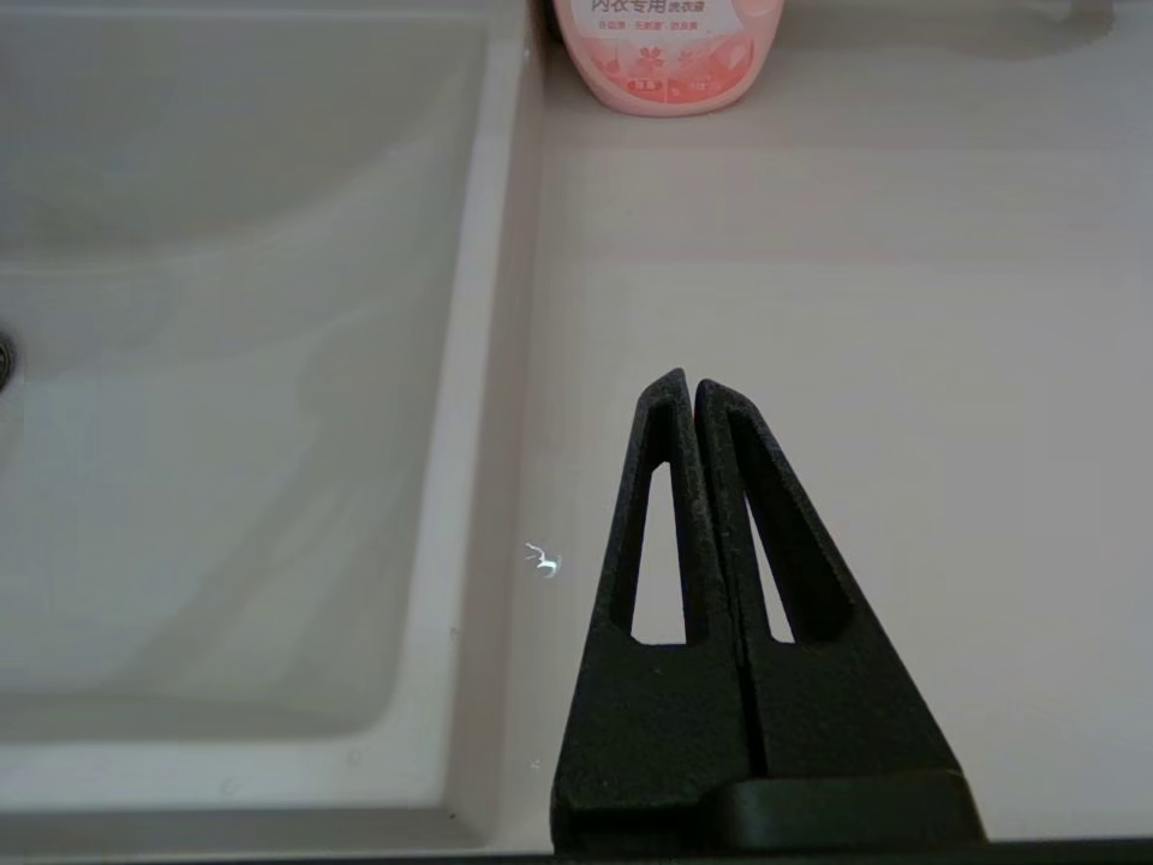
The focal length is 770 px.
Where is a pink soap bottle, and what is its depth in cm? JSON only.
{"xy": [668, 55], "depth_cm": 36.5}
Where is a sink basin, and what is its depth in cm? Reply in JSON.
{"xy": [209, 184], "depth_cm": 39.2}
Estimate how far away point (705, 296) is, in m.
0.338
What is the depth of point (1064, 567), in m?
0.275
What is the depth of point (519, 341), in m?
0.309
